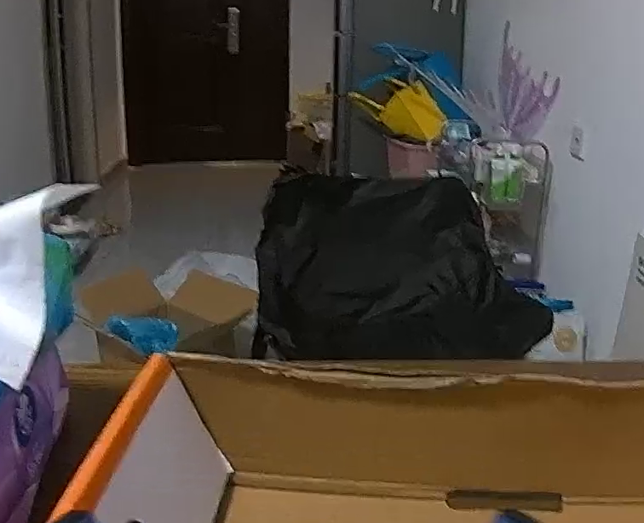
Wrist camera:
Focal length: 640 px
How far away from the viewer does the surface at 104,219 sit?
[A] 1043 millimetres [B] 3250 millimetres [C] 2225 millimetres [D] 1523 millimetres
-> B
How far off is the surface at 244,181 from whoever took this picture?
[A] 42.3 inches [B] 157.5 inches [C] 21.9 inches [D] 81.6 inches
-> B
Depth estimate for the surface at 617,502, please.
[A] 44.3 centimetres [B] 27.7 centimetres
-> B
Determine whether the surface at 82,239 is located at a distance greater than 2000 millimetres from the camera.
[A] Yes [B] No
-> A
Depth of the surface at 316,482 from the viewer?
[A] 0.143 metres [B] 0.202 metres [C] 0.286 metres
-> C
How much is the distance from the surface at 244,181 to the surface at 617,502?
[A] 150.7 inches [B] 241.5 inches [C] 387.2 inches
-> A
